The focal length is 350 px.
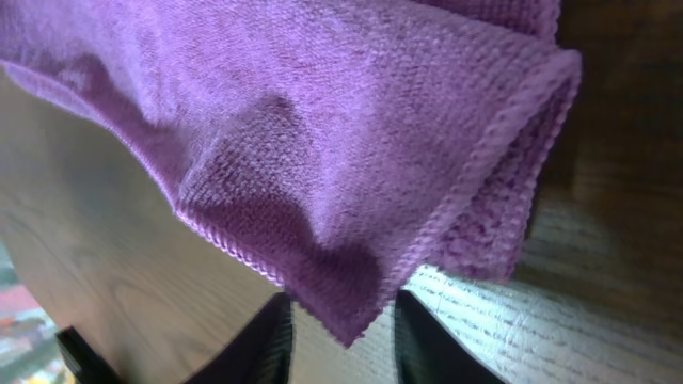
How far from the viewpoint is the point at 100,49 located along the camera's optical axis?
0.166 meters

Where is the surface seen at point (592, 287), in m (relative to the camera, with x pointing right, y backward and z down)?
(0.060, -0.080, 0.023)

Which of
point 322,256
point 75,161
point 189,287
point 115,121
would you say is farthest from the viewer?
point 75,161

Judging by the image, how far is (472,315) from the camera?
10.2cm

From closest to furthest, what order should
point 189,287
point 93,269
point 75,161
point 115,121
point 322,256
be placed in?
point 322,256
point 115,121
point 189,287
point 75,161
point 93,269

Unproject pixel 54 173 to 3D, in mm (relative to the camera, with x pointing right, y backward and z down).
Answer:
(-269, -325, -16)

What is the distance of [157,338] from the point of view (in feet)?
0.939

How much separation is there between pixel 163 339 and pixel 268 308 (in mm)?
250

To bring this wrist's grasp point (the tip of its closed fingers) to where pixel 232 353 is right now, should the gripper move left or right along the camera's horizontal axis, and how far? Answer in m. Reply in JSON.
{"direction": "left", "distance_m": 0.019}

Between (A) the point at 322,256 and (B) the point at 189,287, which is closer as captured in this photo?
(A) the point at 322,256

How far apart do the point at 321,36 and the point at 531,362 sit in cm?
10.3

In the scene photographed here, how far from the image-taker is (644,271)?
0.074 m

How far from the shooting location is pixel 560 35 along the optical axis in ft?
0.231

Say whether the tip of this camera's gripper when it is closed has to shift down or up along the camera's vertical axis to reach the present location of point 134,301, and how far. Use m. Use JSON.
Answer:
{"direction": "down", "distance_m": 0.060}

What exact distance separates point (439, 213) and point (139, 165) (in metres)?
0.196

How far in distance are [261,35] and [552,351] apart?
11.5 cm

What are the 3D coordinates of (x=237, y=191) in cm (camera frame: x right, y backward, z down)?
(-3.0, -10.4, 0.0)

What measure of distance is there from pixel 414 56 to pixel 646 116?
0.151 ft

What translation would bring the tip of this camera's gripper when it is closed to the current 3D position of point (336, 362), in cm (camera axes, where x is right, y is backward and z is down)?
(-0.1, -5.3, 3.9)

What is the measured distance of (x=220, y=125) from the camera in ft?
0.391

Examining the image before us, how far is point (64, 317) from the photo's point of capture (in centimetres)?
52.8

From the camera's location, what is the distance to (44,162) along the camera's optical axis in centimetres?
33.4

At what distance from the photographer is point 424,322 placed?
73 mm

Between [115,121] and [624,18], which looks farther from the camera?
[115,121]

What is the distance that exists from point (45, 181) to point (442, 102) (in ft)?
1.428

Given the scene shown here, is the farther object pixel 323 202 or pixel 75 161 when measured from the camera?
pixel 75 161

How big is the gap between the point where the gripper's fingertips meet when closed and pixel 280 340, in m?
0.022
